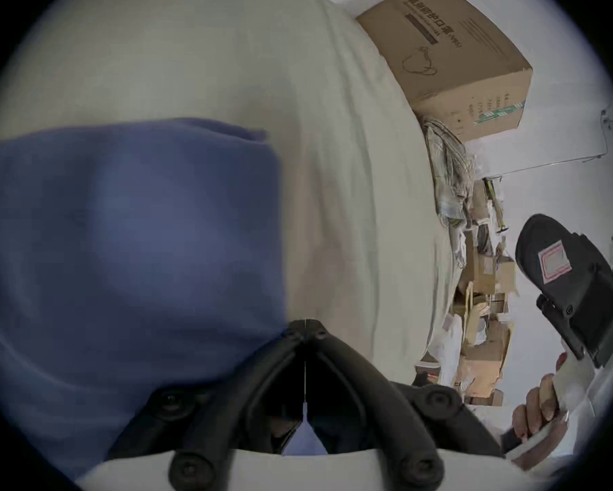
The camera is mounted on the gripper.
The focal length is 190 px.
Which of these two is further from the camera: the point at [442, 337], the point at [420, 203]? point at [442, 337]
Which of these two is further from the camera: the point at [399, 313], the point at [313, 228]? point at [399, 313]
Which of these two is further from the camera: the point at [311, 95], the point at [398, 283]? point at [398, 283]
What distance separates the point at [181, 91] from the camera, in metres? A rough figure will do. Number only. 0.07
